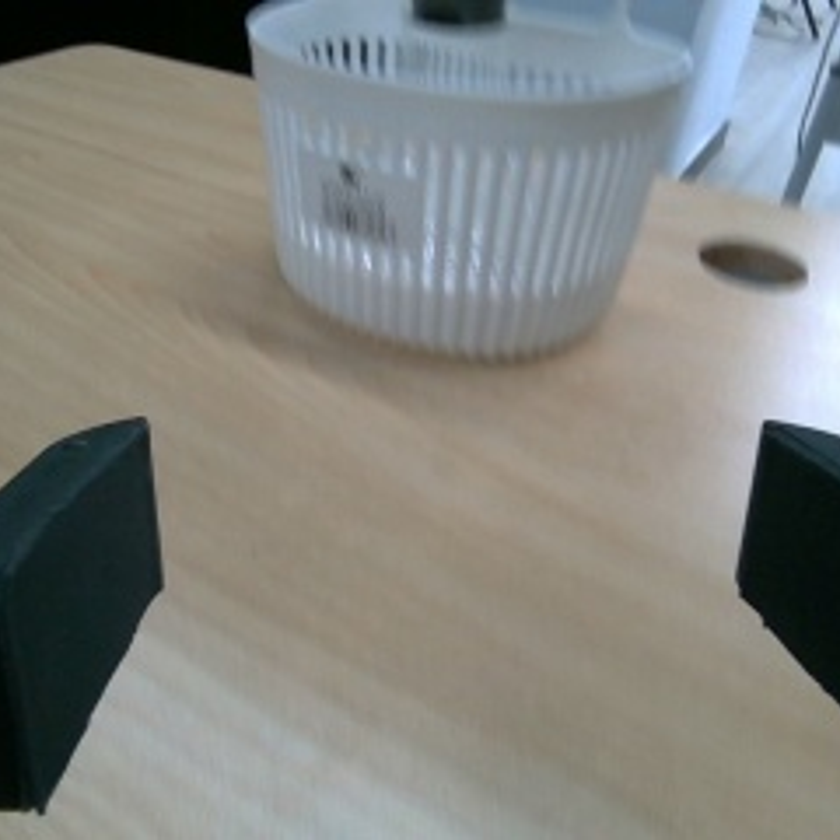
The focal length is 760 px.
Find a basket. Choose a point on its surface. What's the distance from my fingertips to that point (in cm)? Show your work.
Where the fingertips would meet: pixel (443, 463), depth ~ 11.2 cm
Basket: pixel (467, 166), depth ~ 24.2 cm
Forward = object depth - fingertip depth = 24.2 - 11.2 = 13.0 cm
Right of the fingertips ~ 1.8 cm
Down from the fingertips ~ -8.7 cm
Total distance = sqrt(forward**2 + right**2 + down**2) = sqrt(13.0**2 + 1.8**2 + (-8.7)**2) = 15.7 cm
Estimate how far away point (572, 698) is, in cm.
18.4
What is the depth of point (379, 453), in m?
0.251
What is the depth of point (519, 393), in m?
0.278
